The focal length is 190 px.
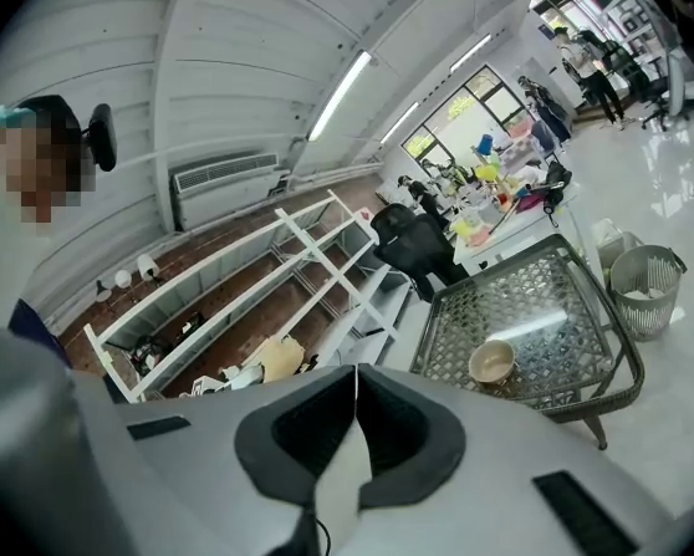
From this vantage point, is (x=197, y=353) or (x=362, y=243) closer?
(x=197, y=353)

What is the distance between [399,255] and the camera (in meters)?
1.185

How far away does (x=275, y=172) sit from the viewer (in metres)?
2.241

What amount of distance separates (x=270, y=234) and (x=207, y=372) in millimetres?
1489

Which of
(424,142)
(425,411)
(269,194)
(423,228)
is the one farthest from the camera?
(424,142)

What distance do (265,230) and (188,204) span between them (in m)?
0.825

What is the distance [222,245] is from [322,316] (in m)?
1.487

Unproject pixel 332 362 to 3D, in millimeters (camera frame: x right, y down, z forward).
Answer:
(-169, 969, 2065)

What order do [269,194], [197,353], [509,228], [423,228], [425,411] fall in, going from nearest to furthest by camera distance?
[425,411], [509,228], [423,228], [197,353], [269,194]

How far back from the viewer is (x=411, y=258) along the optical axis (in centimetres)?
117.4

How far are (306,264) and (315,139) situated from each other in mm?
1612

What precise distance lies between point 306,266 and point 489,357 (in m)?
2.304

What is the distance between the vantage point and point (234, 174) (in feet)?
5.449

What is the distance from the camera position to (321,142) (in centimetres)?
279.5

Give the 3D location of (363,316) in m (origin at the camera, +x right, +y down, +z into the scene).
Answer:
(0.229, 0.534, 2.564)

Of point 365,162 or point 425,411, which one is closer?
point 425,411

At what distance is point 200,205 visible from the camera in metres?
1.601

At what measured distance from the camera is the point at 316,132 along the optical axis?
189.4 centimetres

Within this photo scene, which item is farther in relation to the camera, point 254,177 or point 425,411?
point 254,177

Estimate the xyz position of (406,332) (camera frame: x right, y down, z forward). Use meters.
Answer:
(0.657, 0.619, 2.014)

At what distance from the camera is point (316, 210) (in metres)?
2.427

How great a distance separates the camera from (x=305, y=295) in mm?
2332

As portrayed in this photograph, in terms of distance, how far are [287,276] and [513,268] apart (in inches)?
85.50
